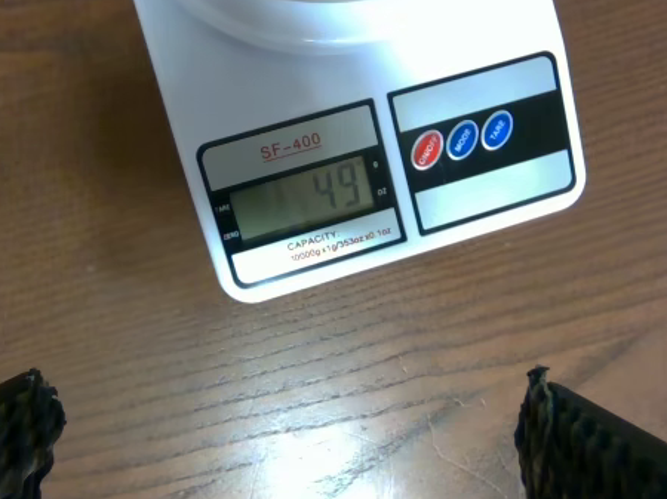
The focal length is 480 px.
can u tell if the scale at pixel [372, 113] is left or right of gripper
My answer: right.
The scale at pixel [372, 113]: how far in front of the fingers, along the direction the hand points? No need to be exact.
11 cm or so.
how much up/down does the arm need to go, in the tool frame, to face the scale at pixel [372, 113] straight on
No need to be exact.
Roughly 4 cm up.
